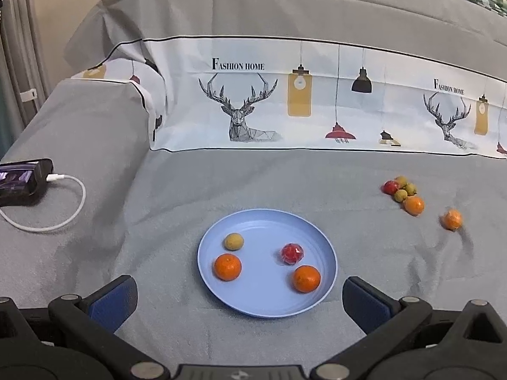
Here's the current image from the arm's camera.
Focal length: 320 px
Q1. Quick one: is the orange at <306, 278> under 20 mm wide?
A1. no

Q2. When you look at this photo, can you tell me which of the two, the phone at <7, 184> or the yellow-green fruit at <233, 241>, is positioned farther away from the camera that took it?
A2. The farther one is the yellow-green fruit.

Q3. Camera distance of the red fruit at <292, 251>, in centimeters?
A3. I'd say 44.1 cm.

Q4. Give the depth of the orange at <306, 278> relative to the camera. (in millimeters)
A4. It's roughly 404 mm from the lens.

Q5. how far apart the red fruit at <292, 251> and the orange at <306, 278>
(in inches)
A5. Looks like 2.0 in.

